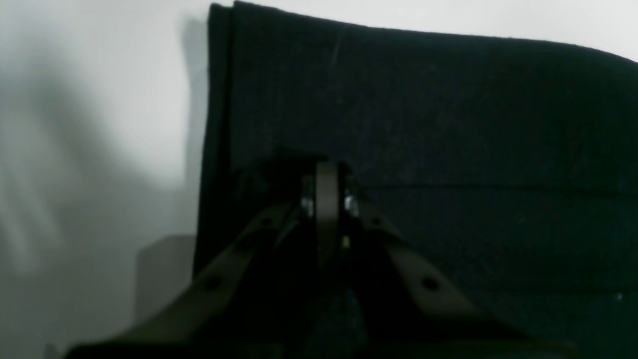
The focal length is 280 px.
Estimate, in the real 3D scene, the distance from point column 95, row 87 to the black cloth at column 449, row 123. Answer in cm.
16.0 cm
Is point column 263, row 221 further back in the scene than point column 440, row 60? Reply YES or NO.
NO
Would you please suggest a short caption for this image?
Dark cloth on a pale surface
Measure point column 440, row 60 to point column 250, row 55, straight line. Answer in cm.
9.3 cm
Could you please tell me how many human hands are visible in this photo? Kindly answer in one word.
Zero
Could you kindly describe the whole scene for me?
A piece of black fabric with visible creases or seams lies on a plain, pale surface and fills most of the view. A dark gripper reaches up from the bottom of the picture, in front of the fabric. Soft shadows fall across the pale surface on the left.
